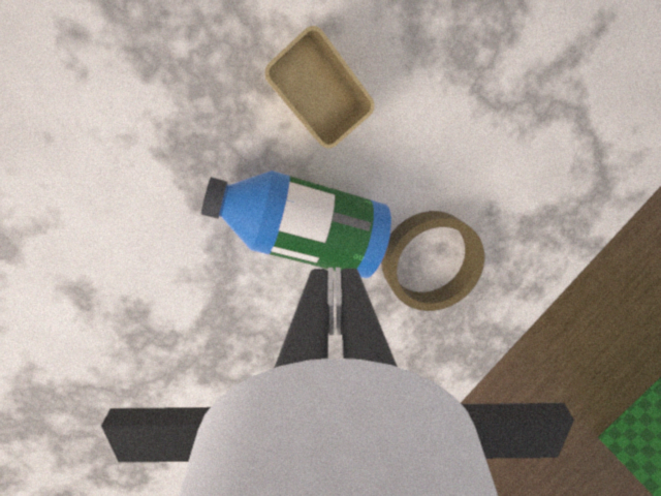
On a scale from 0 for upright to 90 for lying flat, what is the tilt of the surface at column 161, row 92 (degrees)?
90
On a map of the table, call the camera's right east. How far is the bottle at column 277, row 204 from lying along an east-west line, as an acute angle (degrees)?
18
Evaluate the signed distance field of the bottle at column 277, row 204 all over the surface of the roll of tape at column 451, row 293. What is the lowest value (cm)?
2.3
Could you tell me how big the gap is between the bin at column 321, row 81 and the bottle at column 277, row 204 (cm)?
3.0
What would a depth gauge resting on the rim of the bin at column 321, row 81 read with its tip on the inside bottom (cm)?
4.6
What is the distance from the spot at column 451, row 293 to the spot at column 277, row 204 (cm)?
20.0
